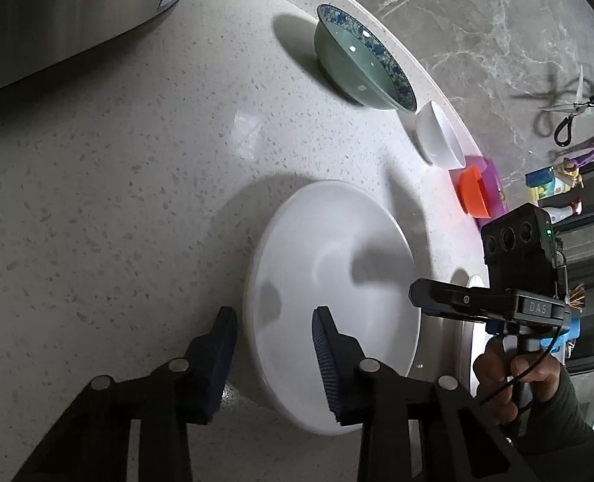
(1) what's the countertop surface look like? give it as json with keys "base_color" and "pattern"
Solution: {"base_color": "light grey", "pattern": "speckled"}
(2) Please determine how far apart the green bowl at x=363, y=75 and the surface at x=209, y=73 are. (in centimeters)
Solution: They're about 14 centimeters apart.
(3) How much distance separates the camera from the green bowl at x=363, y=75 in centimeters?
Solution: The camera is 22 centimeters from the green bowl at x=363, y=75.
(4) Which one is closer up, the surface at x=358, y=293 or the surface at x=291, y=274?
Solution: The surface at x=291, y=274 is closer to the camera.
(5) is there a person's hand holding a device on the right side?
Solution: yes, there is
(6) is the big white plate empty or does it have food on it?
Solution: it's empty
